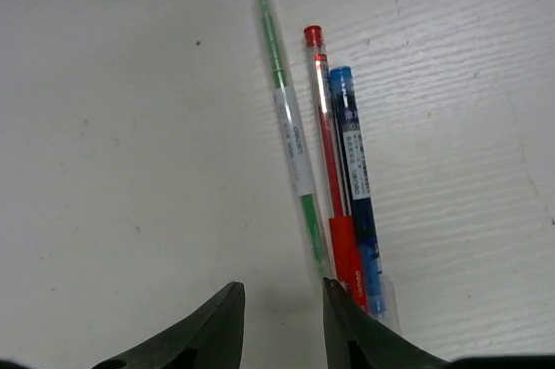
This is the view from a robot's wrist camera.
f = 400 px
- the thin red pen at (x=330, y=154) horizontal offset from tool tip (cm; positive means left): -2.0
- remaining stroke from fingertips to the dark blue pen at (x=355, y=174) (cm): 5.3
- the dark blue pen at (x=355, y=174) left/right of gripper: right
